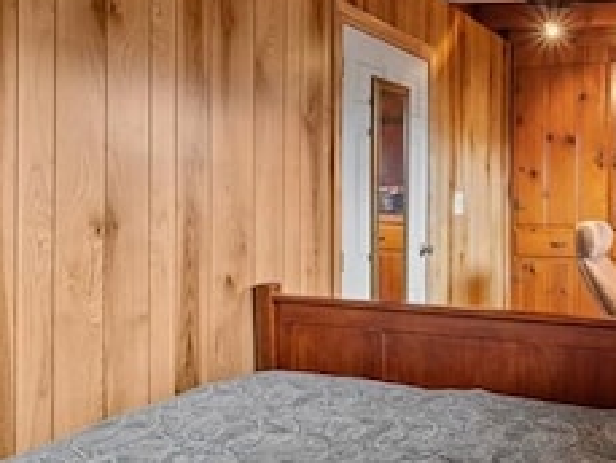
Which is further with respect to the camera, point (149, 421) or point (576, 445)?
point (149, 421)

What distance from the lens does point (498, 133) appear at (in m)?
4.82

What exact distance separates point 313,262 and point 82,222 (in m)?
1.09

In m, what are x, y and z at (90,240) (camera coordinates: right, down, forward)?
(-0.53, 0.02, 1.97)

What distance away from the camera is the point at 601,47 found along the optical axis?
15.2 feet

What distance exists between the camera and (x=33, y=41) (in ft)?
5.95

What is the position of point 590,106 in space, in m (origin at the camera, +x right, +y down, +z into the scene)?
(1.92, -0.85, 4.72)

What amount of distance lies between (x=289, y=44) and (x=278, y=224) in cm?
65

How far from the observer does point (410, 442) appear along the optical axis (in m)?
1.61

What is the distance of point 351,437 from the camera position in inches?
65.7

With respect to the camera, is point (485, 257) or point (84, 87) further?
point (485, 257)

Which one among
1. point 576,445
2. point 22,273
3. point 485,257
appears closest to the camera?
point 576,445

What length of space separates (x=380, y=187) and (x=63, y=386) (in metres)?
1.82

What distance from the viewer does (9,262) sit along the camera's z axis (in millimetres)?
1787

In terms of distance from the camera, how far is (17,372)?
1.82 m

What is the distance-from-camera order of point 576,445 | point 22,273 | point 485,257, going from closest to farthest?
point 576,445 < point 22,273 < point 485,257

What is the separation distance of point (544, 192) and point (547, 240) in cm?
34

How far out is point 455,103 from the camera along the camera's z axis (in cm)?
415

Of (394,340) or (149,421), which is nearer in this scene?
(149,421)

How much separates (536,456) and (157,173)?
1.27 m

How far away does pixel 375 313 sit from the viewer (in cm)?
225

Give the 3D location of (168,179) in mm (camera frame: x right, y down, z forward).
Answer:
(-377, -155, 2189)

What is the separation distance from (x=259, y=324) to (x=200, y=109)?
71 cm
